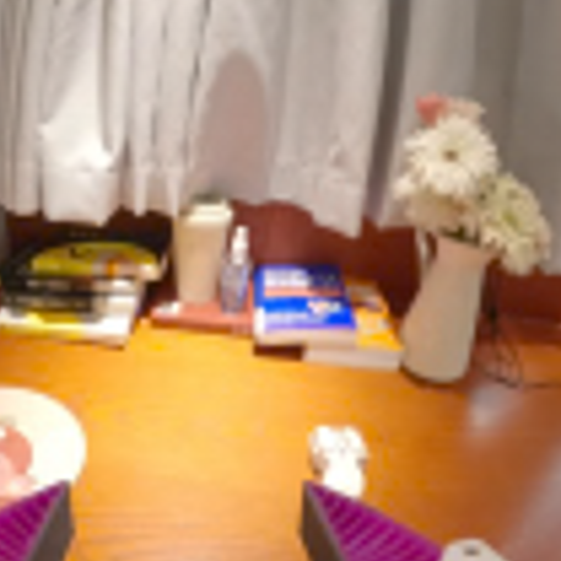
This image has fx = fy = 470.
<question>Compared with pixel (531, 110), is pixel (62, 175) closer to the camera? (Y/N)</question>
<answer>Y.</answer>
<question>How far is pixel (310, 256) from where the picture was taken in meters? Number only.</question>
<answer>0.843</answer>
<question>Depth to pixel (202, 121), please. Use meters. Number only.</question>
<answer>0.583</answer>
<question>What depth does the camera see pixel (40, 132) at in meters? Number only.</question>
<answer>0.517</answer>
